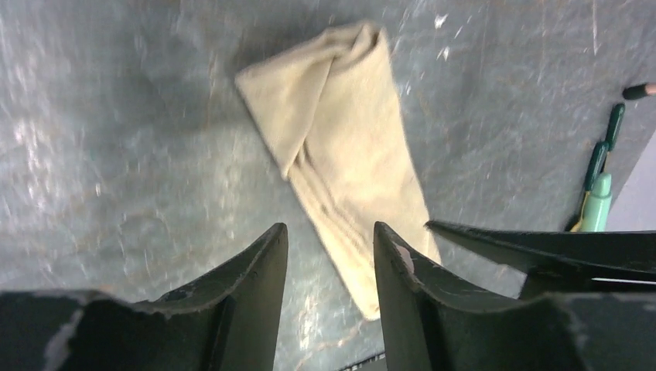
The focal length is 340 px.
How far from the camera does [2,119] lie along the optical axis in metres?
0.140

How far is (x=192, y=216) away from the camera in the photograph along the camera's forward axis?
20.2 centimetres

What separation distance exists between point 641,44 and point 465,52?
1.081 feet

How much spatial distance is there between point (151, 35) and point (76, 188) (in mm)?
84

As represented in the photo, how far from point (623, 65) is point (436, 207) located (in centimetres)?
32.6

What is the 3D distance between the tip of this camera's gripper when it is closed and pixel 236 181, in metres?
0.085

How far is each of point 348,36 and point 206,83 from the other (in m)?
0.081

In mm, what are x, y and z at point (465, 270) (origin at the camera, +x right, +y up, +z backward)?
(167, -106, -422)

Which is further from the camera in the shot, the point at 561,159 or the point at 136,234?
the point at 561,159

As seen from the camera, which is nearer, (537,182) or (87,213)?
(87,213)

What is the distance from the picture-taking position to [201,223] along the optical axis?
0.678 feet

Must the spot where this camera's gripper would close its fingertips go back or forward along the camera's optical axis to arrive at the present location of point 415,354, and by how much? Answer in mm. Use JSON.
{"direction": "back", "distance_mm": 77}

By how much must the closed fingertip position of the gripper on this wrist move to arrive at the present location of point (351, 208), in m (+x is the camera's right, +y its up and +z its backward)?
(0.015, 0.003, -0.099)

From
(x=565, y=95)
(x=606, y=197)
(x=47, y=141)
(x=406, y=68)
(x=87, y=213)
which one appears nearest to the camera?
(x=47, y=141)

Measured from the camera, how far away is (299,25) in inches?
7.39

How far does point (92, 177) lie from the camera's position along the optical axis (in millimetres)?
166

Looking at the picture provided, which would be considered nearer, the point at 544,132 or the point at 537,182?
the point at 544,132

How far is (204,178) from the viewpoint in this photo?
19.6 centimetres

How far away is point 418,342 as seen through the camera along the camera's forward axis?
2.69 inches

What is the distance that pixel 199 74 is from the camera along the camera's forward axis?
17.1 cm

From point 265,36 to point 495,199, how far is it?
0.320 metres

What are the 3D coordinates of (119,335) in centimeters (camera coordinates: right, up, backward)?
(-2.4, -1.7, -3.7)

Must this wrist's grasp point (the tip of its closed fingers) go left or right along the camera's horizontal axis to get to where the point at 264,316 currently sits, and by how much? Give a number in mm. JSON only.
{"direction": "left", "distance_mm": 18}

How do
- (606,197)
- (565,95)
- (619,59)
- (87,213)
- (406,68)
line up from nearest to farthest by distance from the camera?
(87,213), (406,68), (565,95), (619,59), (606,197)

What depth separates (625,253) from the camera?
15.6cm

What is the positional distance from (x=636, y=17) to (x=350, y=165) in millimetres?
411

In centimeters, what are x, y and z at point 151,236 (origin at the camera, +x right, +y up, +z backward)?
(-10.6, -2.9, -19.4)
